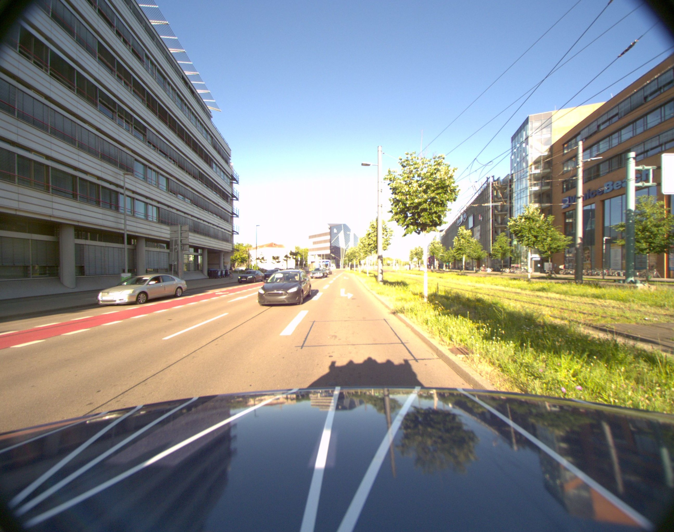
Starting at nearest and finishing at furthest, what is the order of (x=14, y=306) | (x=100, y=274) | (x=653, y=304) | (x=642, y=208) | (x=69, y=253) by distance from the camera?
(x=653, y=304), (x=14, y=306), (x=69, y=253), (x=100, y=274), (x=642, y=208)

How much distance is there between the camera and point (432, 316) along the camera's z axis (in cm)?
704

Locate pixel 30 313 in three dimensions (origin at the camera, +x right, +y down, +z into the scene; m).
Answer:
(-12.76, 1.86, 9.79)

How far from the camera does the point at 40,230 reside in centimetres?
1363

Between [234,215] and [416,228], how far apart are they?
43.8m

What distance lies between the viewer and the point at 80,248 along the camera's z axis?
15.7 m

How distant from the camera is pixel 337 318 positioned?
7.69m

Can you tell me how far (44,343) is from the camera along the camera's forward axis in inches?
236

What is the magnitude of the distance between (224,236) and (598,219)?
54.7m

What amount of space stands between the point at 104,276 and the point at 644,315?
29429 mm

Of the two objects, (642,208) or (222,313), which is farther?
(642,208)

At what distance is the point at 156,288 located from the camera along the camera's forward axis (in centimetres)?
1273

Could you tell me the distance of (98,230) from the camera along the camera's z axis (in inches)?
632

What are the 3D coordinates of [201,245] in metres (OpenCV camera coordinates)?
(-17.37, -2.89, 30.13)

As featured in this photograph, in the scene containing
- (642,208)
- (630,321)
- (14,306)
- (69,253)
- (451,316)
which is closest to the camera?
(451,316)

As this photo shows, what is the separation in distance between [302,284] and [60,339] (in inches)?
286

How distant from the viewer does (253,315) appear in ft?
28.3

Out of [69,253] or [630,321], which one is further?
[69,253]

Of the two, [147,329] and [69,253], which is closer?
[147,329]

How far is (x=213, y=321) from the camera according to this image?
25.7ft

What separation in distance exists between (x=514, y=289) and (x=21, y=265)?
2972cm

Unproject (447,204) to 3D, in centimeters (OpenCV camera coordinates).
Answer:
(357, -212, 777)

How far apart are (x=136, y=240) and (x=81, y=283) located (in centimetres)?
581
